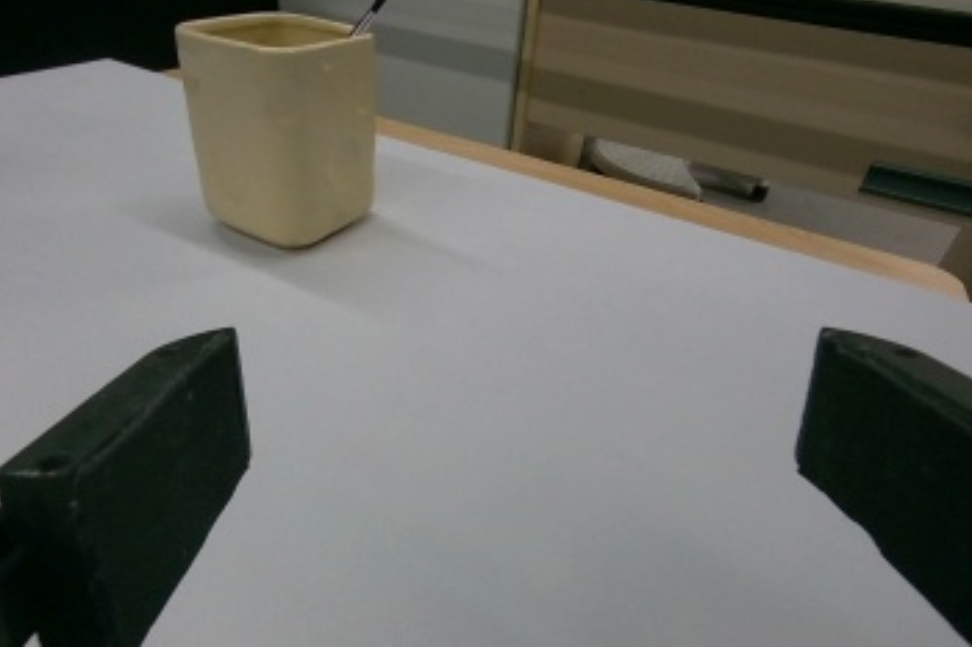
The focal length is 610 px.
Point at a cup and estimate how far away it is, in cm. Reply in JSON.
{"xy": [279, 76], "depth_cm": 28.3}
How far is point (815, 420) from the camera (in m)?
0.091
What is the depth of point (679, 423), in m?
0.253
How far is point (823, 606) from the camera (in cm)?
18.9
